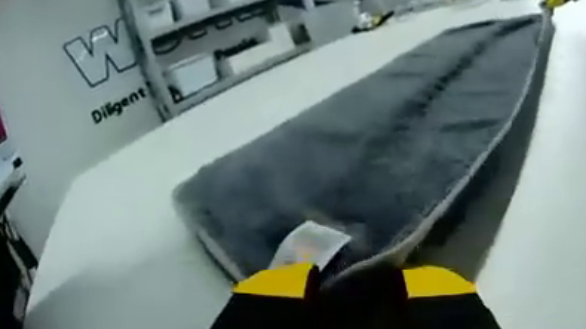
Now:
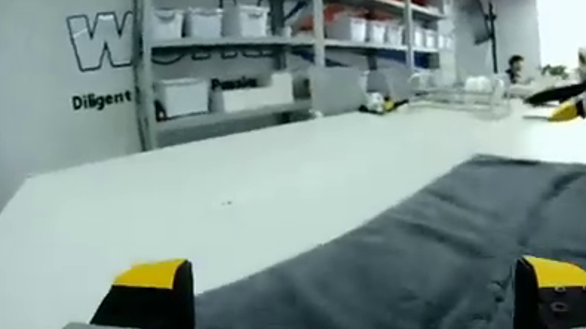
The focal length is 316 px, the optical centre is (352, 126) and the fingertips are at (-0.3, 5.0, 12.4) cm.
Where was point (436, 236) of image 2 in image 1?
[405, 75]
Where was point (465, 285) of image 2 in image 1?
[421, 92]
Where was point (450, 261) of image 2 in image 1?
[412, 84]
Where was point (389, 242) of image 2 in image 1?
[369, 86]
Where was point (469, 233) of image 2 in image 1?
[429, 67]
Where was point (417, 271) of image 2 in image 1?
[387, 94]
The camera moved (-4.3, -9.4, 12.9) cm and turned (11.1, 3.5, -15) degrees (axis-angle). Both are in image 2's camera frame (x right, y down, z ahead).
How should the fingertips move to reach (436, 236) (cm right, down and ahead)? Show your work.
Same point in image 1: (405, 75)
Lens distortion: too large to triangulate
Depth by eye ≈ 33.8 cm
Right of the camera ≈ 9.7 cm
Down from the camera ≈ 12.6 cm
Offset = (right, down, depth) - fingertips = (9.7, 12.6, 33.8) - (-0.3, 5.0, 12.4) = (10.0, 7.6, 21.4) cm
Is that point where the fingertips would close? no
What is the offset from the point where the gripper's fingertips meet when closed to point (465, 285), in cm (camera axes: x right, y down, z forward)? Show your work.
Same point in image 1: (421, 92)
Lens distortion: too large to triangulate
Depth by eye ≈ 25.1 cm
Right of the camera ≈ 10.4 cm
Down from the camera ≈ 14.6 cm
Offset = (right, down, depth) - fingertips = (10.4, 14.6, 25.1) - (-0.3, 5.0, 12.4) = (10.7, 9.6, 12.7) cm
Is that point where the fingertips would close? no
